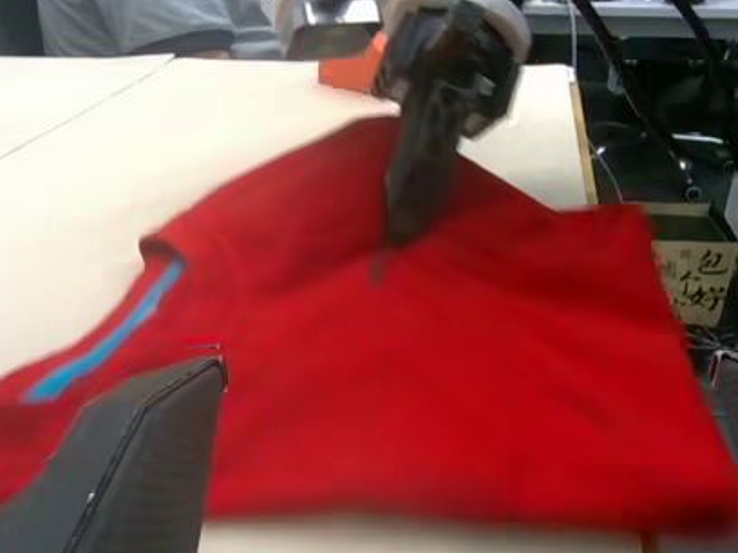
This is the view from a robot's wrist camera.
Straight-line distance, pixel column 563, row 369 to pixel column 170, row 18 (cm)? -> roughly 83.3 centimetres
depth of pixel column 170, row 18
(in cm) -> roughly 92.4 centimetres
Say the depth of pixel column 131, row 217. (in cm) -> roughly 40.2 centimetres
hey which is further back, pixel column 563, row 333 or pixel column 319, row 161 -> pixel column 319, row 161
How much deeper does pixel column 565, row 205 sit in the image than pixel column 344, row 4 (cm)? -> roughly 7.0 centimetres
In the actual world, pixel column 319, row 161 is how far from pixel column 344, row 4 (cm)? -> roughly 7.4 centimetres
